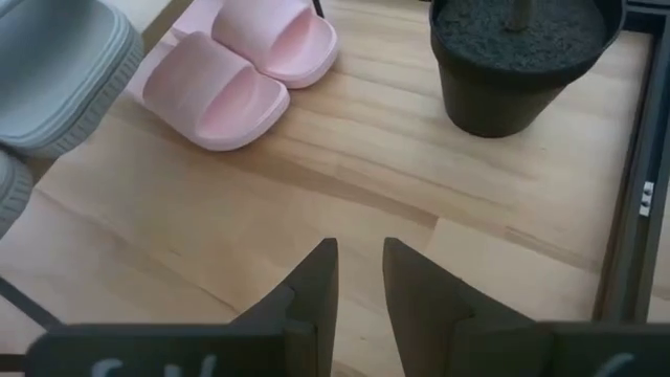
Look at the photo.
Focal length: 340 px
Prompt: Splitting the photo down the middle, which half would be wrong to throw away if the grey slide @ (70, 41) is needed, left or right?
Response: left

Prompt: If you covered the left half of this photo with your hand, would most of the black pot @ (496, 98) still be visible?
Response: yes

